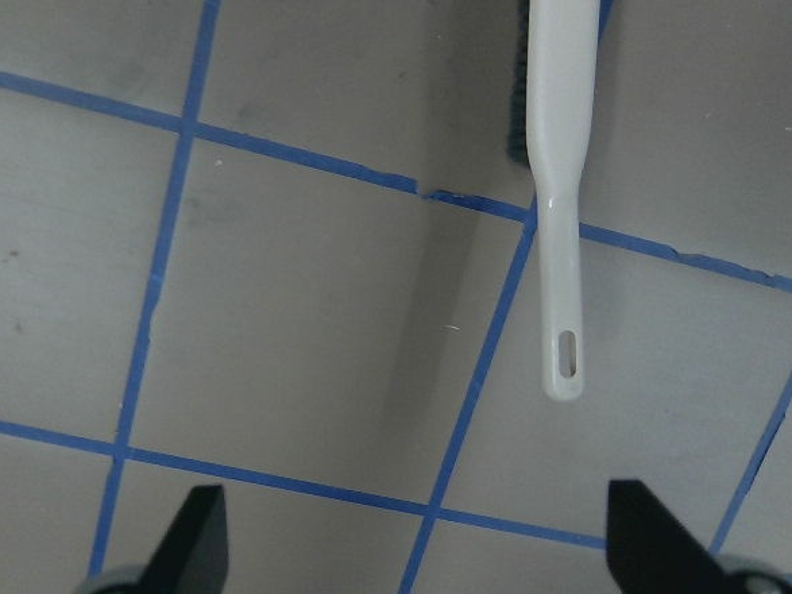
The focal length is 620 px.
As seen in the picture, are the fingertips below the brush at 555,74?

Yes

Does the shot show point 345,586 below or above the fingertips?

Below

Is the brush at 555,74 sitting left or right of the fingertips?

Right

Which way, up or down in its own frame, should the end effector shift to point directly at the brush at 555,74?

Up

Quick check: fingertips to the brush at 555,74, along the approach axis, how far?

Around 0.212 m

